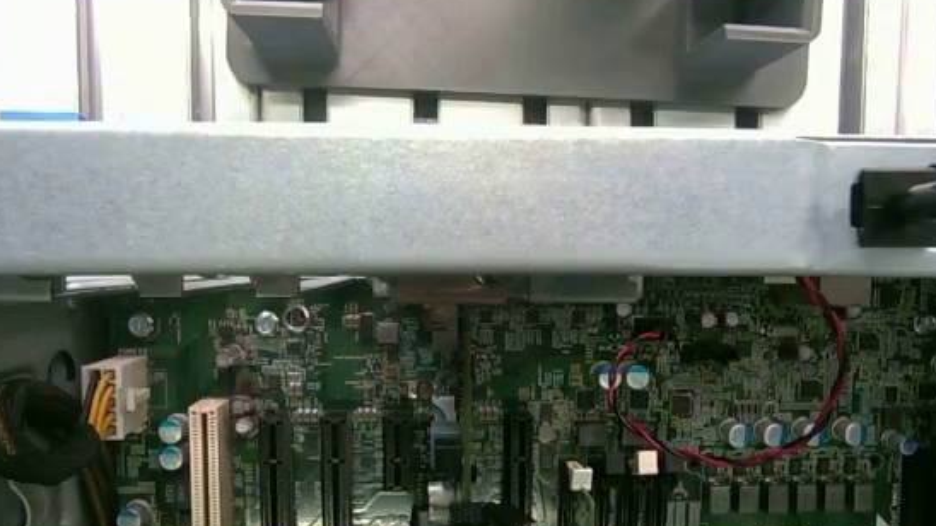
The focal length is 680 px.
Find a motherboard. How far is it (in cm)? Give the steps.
Location: (391, 407)
Edge pixels: (113, 463), (902, 471)
Size in pixels = sqrt((902 - 113)**2 + (471 - 463)**2) = 789 px
Real size ~ 27.4 cm
Depth = focal length * real size / size in pixels = 680 * 27.4 / 789 = 23.6 cm
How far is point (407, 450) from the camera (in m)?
0.225
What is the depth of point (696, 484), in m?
0.234
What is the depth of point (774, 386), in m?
0.233
